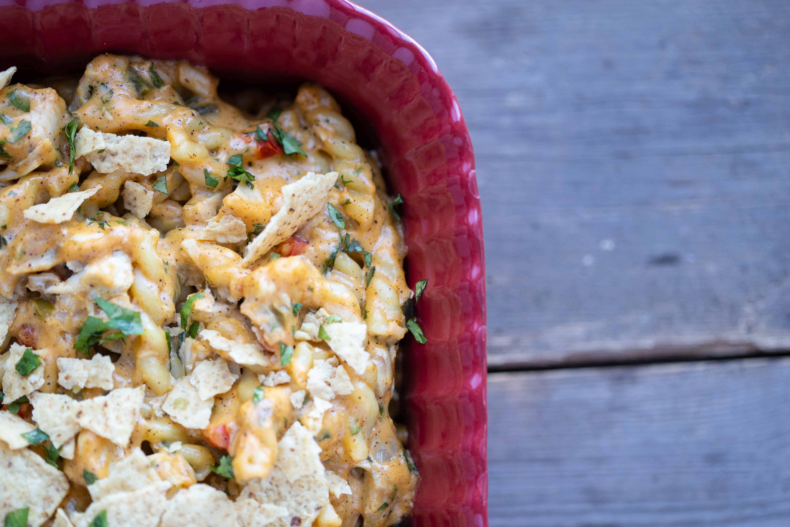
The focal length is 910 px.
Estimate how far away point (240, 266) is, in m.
0.240
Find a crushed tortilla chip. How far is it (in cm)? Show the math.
Location: (292, 212)
Edge pixels: (242, 265), (330, 172)
Size in pixels = sqrt((330 - 242)**2 + (265 - 172)**2) = 128 px
Physical size ~ 3.4 cm
Distance = focal length * physical size / size in pixels = 910 * 3.4 / 128 = 24.2 cm
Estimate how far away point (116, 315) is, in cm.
22.7
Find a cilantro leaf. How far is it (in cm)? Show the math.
Location: (71, 141)
Edge pixels: (71, 119), (75, 183)
Size in pixels = sqrt((75 - 71)**2 + (183 - 119)**2) = 64 px
Physical size ~ 1.7 cm
Distance = focal length * physical size / size in pixels = 910 * 1.7 / 64 = 24.2 cm
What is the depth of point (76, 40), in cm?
24.7
